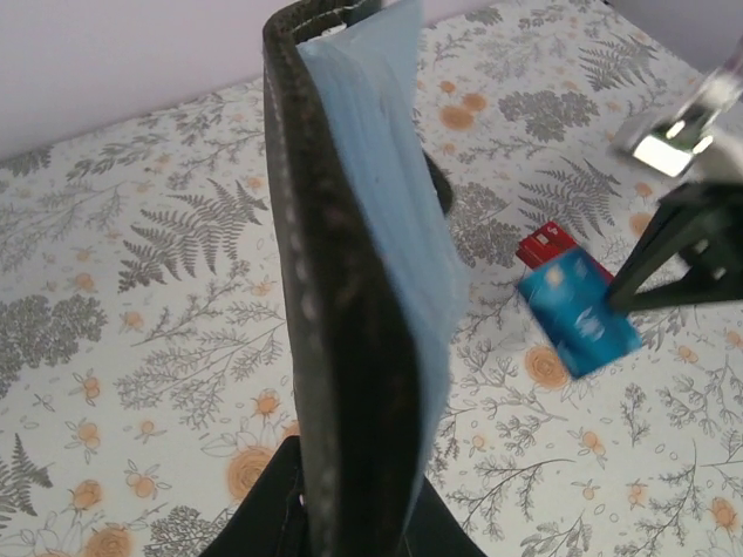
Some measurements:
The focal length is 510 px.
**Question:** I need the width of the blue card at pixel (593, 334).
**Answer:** Maybe 0.046 m.

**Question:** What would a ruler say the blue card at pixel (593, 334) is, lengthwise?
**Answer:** 0.079 m, roughly.

